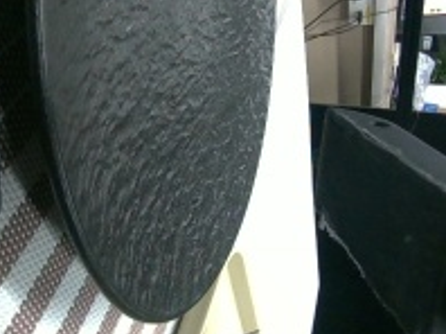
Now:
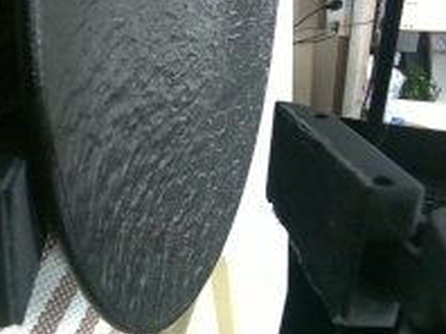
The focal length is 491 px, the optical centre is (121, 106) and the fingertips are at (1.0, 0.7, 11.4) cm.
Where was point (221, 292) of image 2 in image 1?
[240, 287]
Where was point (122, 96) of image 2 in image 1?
[127, 124]
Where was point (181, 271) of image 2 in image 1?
[191, 269]
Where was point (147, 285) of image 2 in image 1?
[158, 281]
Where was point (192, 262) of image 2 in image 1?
[202, 260]
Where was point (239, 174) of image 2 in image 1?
[246, 179]
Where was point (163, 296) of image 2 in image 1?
[174, 290]
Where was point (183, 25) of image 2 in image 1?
[182, 52]
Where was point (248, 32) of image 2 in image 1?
[248, 48]
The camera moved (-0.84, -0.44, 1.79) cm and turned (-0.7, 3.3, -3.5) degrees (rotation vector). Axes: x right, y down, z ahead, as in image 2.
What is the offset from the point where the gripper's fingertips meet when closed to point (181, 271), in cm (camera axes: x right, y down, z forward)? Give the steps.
In image 1: (191, 269)
Lens distortion: small
Corrected for the turn = (191, 269) rotated by (0.7, -3.3, 3.5) degrees = (152, 264)
Shift in x = 152 - 181 = -29 px
Pixels from centre = 152 - 121 = 31 px
Depth = (focal length * move right - pixels from centre * move ahead) / shift = (491 * (-0.84) - 31 * 1.79) / (-29) = (-412.44 - 55.49) / (-29) = -467.93 / (-29) = 16.1 cm
Right of the camera = (x - centre x) * depth / focal length = (181 - 121) * 16.1 / 491 = 2.0 cm
Down from the camera = (y - centre y) * depth / focal length = (271 - 106) * 16.1 / 491 = 5.4 cm
From the fingertips = (right, down, depth) - fingertips = (2.0, 5.4, 16.1) - (1.0, 0.7, 11.4) = (1.0, 4.7, 4.7) cm
Between the fingers? no
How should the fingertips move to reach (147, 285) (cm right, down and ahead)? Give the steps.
In image 1: (158, 281)
Lens distortion: small
Corrected for the turn = (158, 281) rotated by (0.7, -3.3, 3.5) degrees = (119, 275)
Shift in x = 119 - 147 = -28 px
Pixels from centre = 119 - 121 = -2 px
Depth = (focal length * move right - pixels from centre * move ahead) / shift = (491 * (-0.84) - (-2) * 1.79) / (-28) = (-412.44 - (-3.58)) / (-28) = -408.86 / (-28) = 14.6 cm
Right of the camera = (x - centre x) * depth / focal length = (147 - 121) * 14.6 / 491 = 0.8 cm
Down from the camera = (y - centre y) * depth / focal length = (285 - 106) * 14.6 / 491 = 5.3 cm
From the fingertips = (right, down, depth) - fingertips = (0.8, 5.3, 14.6) - (1.0, 0.7, 11.4) = (-0.2, 4.6, 3.2) cm
Between the fingers? no
